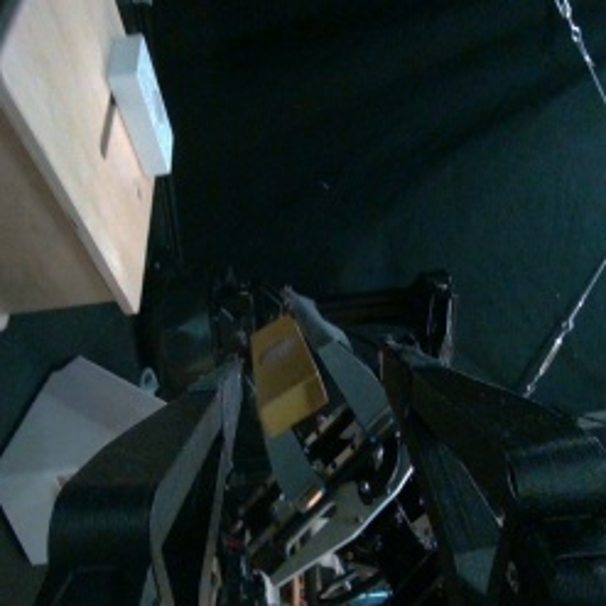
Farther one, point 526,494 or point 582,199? point 582,199
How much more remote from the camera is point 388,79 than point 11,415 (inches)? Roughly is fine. 16 inches
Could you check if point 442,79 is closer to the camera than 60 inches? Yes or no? yes
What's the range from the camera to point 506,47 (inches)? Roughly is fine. 25 inches
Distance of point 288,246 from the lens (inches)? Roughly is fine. 28 inches
